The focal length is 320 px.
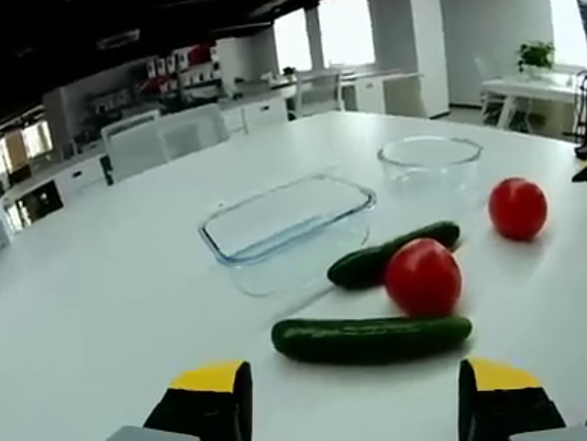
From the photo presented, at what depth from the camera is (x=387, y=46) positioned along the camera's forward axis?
3.708 meters

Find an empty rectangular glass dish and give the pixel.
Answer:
[289, 225]

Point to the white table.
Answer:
(85,339)

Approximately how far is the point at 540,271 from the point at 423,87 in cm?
392.1

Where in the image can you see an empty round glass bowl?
[431, 158]

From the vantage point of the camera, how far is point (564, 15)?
2.370 m

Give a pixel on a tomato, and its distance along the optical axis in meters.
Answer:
[423,276], 0.237 meters

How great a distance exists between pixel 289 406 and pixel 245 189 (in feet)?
1.580

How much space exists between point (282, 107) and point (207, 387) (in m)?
2.689

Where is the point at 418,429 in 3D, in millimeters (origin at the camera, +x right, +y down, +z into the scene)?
(76, 142, 169)

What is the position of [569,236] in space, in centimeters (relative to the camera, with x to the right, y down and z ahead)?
(33.1, 2.5, 28.4)

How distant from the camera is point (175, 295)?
369 millimetres

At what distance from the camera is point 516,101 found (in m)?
1.818

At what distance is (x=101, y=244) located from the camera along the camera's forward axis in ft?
1.823

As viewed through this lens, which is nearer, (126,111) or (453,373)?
(453,373)

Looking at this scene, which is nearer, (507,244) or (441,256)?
(441,256)

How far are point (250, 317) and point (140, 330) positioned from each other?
0.438ft

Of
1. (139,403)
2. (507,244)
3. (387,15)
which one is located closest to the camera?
(139,403)

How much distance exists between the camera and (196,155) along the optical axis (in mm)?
1049

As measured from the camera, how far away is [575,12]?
221.9cm

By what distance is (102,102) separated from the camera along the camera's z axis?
5.329 m
